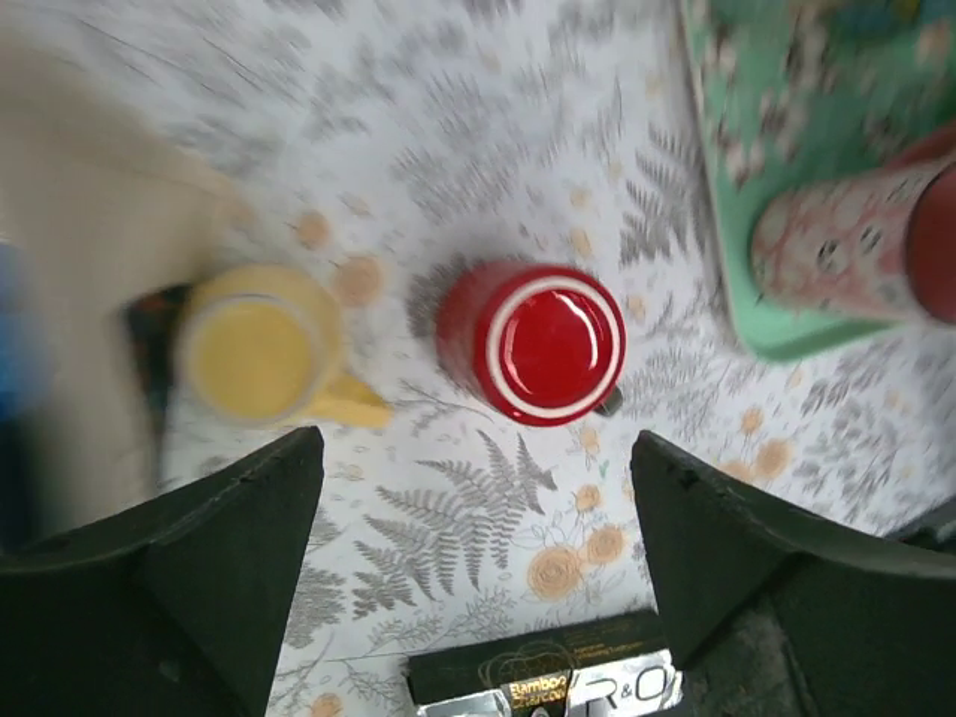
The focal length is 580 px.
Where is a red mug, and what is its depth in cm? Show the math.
Pixel: (529, 335)
Edges: (523, 423), (536, 265)
Size in the image = sqrt((536 - 523)**2 + (423 - 265)**2) = 159 px
Physical size ~ 7.8 cm
Distance = focal length * physical size / size in the image = 580 * 7.8 / 159 = 28.5 cm
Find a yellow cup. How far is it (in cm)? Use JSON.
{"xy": [260, 354], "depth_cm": 23.6}
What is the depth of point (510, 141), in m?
0.353
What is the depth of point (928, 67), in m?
0.417
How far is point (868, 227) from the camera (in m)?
0.309
